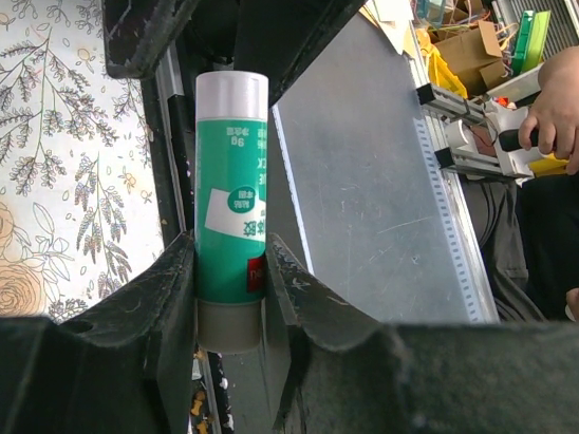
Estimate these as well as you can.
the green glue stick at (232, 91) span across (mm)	18
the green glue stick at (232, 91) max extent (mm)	73
